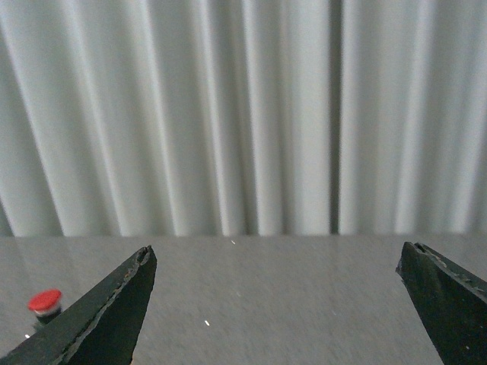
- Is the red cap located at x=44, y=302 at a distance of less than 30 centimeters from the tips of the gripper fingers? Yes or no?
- No.
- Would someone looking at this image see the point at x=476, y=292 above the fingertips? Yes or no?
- No.
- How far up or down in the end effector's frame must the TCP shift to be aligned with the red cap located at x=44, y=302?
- Down: 25.3 centimeters.
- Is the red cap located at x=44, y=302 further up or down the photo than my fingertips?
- Down.
